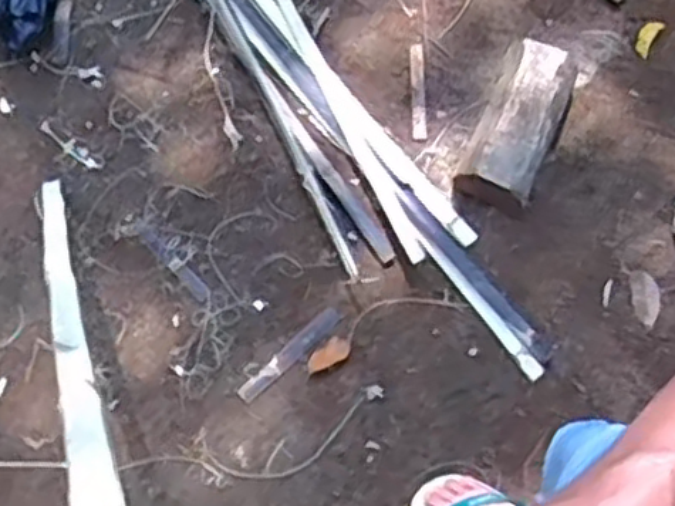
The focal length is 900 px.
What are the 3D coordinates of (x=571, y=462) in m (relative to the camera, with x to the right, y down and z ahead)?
(0.234, 0.209, 0.890)

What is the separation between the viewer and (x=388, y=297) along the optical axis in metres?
1.558

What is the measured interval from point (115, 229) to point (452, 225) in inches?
24.06

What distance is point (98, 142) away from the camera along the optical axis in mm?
1704

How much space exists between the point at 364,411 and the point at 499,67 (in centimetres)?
67.2

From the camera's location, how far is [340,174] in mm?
1629

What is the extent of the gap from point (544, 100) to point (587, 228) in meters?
0.237

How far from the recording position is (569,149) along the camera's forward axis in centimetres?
160.7

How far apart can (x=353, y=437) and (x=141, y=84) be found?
2.601 ft

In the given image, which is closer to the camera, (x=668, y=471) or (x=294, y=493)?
(x=668, y=471)

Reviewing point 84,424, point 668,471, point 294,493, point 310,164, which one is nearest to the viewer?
point 668,471

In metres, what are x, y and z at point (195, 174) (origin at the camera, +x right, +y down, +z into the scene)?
(-0.261, -0.145, 1.671)

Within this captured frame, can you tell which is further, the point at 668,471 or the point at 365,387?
the point at 365,387

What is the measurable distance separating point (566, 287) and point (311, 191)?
0.475 meters

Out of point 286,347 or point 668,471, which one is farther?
point 286,347

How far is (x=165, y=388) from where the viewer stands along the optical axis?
1551 mm

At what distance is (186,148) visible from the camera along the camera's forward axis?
168.6cm

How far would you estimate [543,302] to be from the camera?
1.532 meters

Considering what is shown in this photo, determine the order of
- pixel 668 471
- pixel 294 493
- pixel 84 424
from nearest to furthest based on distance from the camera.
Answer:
pixel 668 471 < pixel 84 424 < pixel 294 493

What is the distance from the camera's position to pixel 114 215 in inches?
65.60

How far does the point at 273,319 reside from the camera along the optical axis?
1.570 m

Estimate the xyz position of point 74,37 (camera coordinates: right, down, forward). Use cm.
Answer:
(-51.2, -41.9, 177.8)

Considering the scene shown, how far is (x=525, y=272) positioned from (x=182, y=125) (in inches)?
27.06
